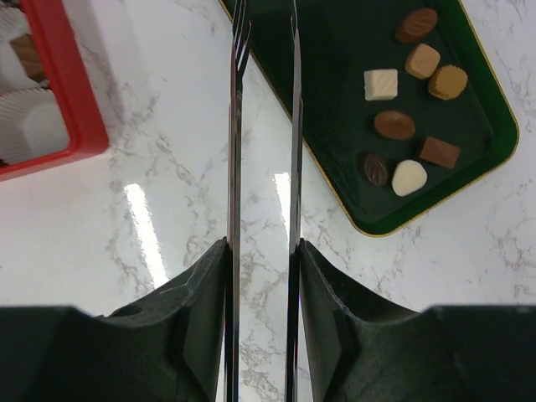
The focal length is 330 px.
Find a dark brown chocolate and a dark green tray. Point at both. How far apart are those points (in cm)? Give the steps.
Dark brown chocolate: at (394, 125), depth ≈ 29.9 cm
Dark green tray: at (348, 41), depth ≈ 30.4 cm
Gap in the image plane ≈ 8.9 cm
Depth gap = 30.4 - 29.9 = 0.5 cm
Total distance = sqrt(gap in the image plane^2 + depth gap^2) = sqrt(8.9^2 + 0.5^2) = 8.9 cm
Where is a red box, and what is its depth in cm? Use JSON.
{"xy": [53, 33], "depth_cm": 25.6}
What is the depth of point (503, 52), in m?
0.317
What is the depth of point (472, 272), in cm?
35.1
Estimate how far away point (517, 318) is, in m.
0.034
